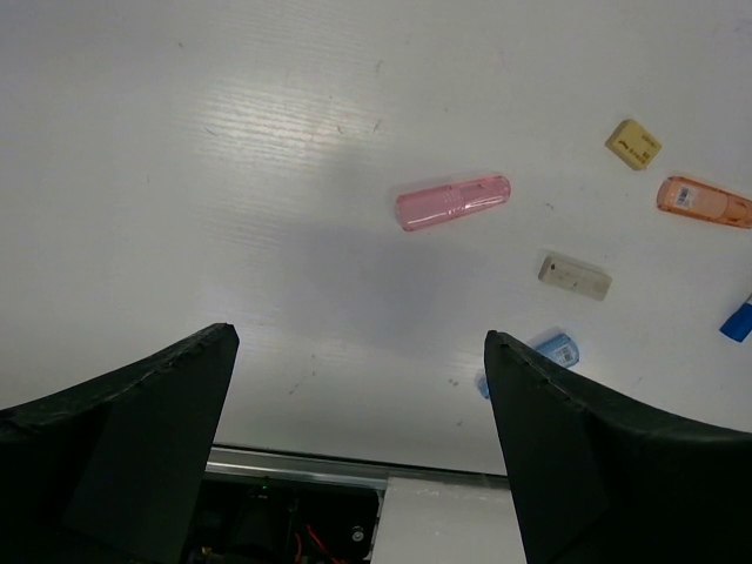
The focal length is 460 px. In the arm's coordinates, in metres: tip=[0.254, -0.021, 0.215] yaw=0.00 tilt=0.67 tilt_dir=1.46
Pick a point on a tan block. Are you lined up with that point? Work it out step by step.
Tan block: pixel (633, 143)
Where the gripper would land if lowered vertically: (344, 249)
Gap right in the picture ≈ 0.208 m
Gap up in the picture ≈ 0.079 m
Picture right, in the arm's axes = (cos(yaw), sin(yaw)) = (cos(0.00), sin(0.00)) = (1.000, 0.000)
Picture up, in the arm's axes = (-sin(yaw), cos(yaw)) = (0.000, 1.000)
Move = gap right × picture right + gap up × picture up = 0.208 × (1.000, 0.000) + 0.079 × (0.000, 1.000) = (0.208, 0.079) m
Goal = tip + move = (0.254, -0.021) + (0.208, 0.079) = (0.462, 0.058) m
Distance to move = √(0.208² + 0.079²) = 0.222 m
Lined up (within 0.02 m)? 0.222 ≥ 0.02, so no
